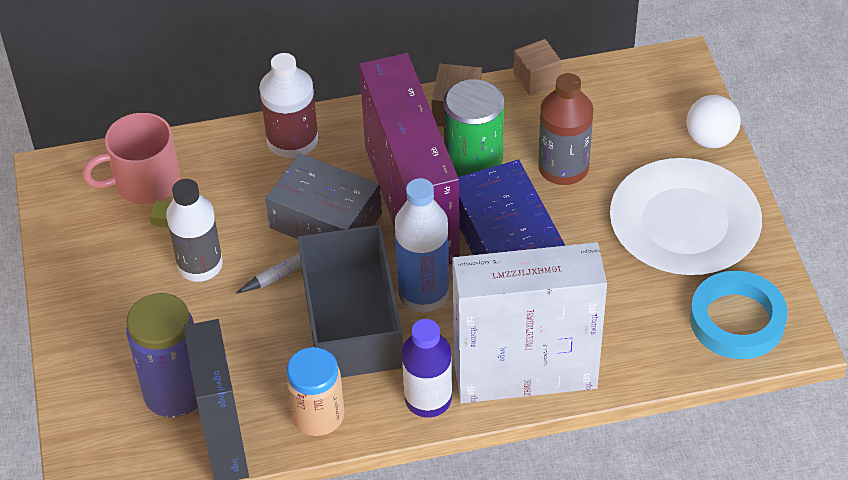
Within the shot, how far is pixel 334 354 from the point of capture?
2.01 meters

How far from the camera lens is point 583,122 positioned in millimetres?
2145

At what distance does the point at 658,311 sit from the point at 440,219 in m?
0.29

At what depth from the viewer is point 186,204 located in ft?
6.72

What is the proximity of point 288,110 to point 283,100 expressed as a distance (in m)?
0.02

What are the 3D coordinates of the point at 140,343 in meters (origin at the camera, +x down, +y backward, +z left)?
(0.111, -1.917, 0.304)

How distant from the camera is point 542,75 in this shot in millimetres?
2298

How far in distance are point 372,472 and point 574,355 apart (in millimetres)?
896

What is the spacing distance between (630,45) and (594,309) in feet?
3.18

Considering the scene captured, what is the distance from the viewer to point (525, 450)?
2.82 m

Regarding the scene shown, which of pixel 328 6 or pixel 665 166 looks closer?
pixel 665 166

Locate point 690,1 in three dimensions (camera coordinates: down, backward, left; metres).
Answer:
(-0.459, -3.444, -0.513)

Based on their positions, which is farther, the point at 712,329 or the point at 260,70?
the point at 260,70

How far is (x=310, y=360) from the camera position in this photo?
6.395 ft

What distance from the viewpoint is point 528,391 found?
2022mm

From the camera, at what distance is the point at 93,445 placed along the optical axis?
6.570ft

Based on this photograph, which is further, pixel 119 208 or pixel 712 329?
pixel 119 208

